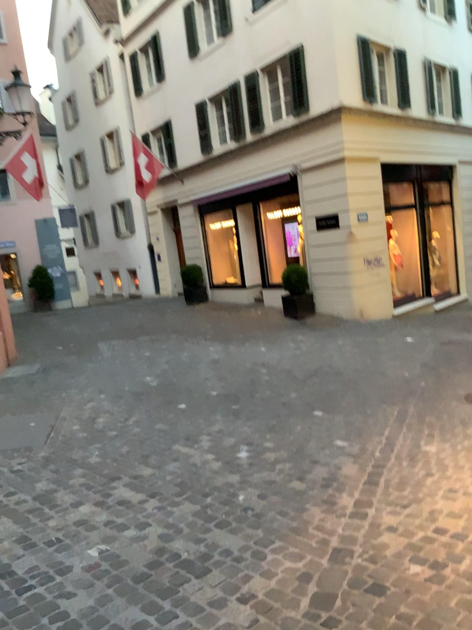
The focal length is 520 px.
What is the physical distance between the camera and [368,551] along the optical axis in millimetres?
2609

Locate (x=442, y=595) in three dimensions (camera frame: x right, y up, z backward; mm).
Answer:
(873, -1207, -2205)

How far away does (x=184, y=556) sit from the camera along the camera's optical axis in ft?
8.76

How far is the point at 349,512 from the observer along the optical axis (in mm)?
3045

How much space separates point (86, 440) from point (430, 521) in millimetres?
2932

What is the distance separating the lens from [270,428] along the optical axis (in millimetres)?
4496

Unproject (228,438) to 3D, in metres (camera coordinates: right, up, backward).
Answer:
(-0.05, -1.08, -4.38)

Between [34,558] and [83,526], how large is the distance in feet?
1.22

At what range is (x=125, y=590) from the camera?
237cm

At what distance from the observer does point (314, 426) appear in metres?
4.45

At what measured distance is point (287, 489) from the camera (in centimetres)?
340

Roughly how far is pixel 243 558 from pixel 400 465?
4.83ft

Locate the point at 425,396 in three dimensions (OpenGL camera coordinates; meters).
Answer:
(1.72, -0.79, -4.73)

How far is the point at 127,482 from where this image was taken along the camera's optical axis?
3676mm

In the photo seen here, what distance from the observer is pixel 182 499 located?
334 cm
